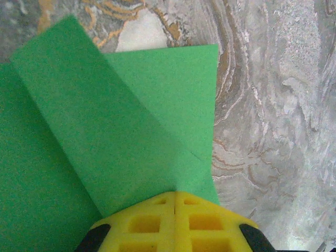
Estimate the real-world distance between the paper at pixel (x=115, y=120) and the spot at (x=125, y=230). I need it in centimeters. 3.4 cm.
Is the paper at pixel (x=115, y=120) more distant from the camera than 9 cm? No.
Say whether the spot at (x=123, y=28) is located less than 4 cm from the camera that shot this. No.
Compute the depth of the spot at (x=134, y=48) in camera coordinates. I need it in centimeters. 6.4 cm.
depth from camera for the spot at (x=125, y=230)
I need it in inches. 2.5 in.
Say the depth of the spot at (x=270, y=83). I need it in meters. 0.126 m.
